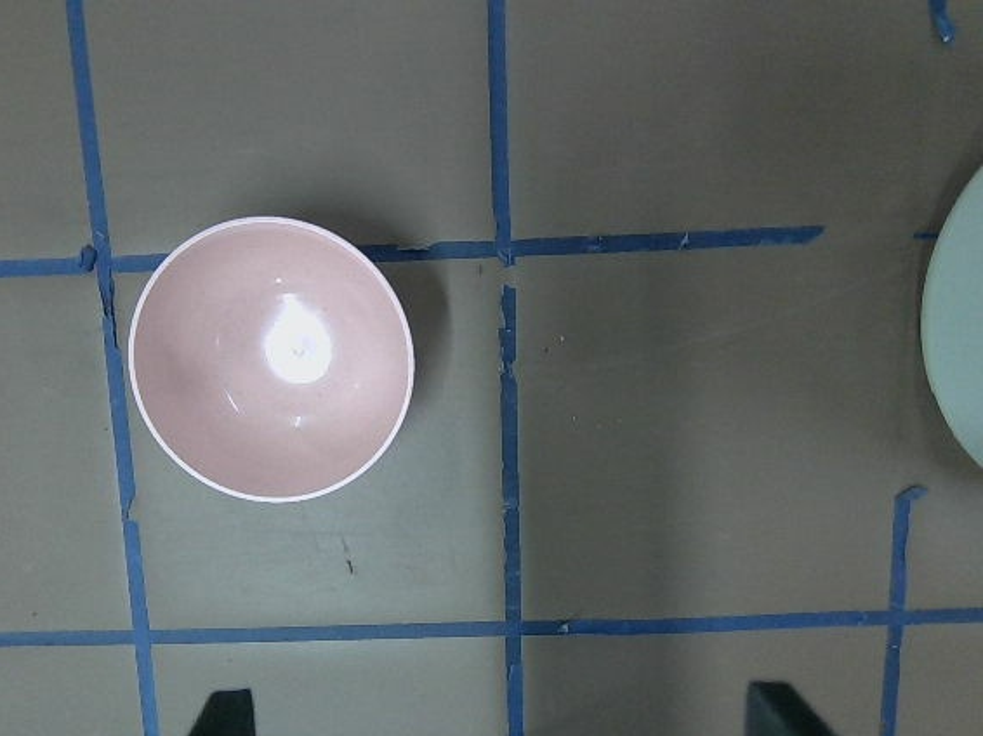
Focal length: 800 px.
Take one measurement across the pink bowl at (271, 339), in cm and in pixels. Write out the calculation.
Actual size ≈ 14.7 cm
Edges: (270, 217), (270, 500)
Size in pixels = 500 - 217 = 283 px
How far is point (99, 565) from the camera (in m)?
0.515
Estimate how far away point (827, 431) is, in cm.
48.5
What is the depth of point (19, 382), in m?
0.495
